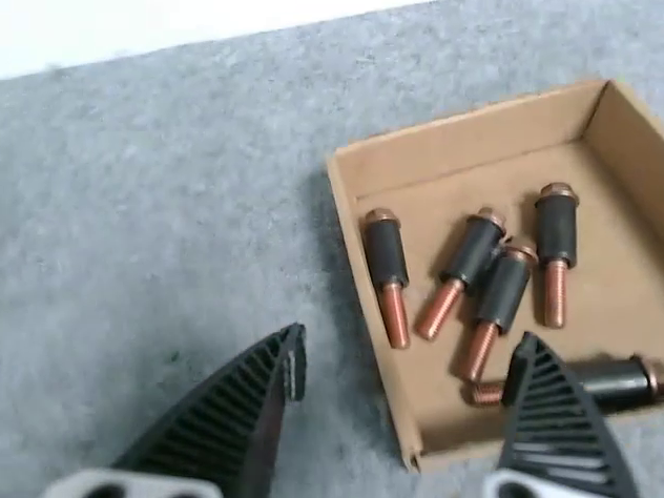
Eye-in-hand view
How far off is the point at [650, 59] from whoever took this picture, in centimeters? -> 29.5 cm
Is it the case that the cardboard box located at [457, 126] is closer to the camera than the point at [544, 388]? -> no
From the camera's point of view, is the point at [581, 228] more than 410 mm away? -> no
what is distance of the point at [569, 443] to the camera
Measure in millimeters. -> 84 mm
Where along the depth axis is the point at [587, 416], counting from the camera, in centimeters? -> 8.9 cm
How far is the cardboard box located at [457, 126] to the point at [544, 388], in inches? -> 6.9 in
